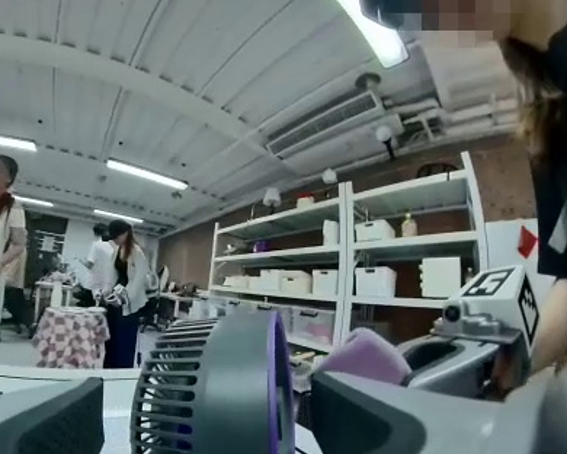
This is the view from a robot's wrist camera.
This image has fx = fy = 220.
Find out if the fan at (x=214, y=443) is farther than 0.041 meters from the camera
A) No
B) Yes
B) Yes
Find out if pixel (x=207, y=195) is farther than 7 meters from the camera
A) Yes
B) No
B) No
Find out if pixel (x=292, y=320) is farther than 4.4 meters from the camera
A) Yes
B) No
B) No
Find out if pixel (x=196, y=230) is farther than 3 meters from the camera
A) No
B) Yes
B) Yes
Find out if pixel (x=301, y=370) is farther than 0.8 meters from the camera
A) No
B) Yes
B) Yes
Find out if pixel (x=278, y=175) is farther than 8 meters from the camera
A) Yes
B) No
B) No
